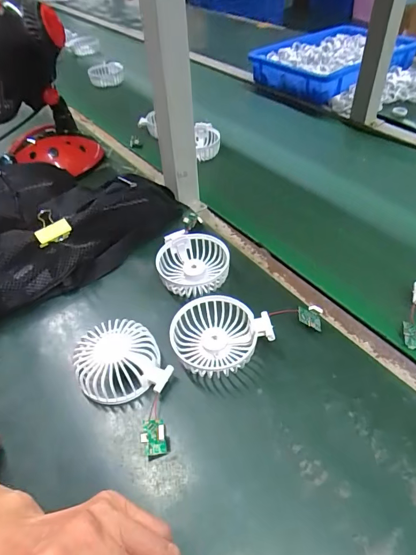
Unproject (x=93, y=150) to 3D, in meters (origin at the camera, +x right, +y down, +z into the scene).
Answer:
(-0.208, -0.230, 0.705)

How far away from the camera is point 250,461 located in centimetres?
33.8

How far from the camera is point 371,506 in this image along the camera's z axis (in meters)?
0.304

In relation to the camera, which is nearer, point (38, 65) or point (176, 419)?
point (176, 419)

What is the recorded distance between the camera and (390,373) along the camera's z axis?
1.257ft

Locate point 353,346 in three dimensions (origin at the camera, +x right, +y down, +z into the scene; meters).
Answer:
(0.156, 0.074, 0.408)

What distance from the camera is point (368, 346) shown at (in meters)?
0.408

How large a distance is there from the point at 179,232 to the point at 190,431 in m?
0.251

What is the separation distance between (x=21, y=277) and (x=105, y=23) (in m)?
1.381

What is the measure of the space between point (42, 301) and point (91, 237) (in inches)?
4.08

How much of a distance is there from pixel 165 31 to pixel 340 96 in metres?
0.529

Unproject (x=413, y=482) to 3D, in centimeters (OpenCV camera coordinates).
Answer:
(17.0, 17.0, 31.3)

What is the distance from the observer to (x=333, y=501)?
1.014 feet

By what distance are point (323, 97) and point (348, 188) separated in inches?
9.49

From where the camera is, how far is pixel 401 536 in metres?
0.288

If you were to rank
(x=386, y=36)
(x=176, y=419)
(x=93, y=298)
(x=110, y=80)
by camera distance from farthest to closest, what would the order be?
(x=110, y=80) > (x=386, y=36) > (x=93, y=298) > (x=176, y=419)

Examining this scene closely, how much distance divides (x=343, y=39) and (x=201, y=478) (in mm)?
1063

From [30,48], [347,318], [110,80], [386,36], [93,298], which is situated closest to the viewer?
[347,318]

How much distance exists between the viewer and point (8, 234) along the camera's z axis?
1.647 feet

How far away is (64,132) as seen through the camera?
67.7cm

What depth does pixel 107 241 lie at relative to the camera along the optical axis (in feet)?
1.703

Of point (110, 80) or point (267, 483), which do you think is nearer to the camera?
point (267, 483)

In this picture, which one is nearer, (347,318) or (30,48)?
(347,318)
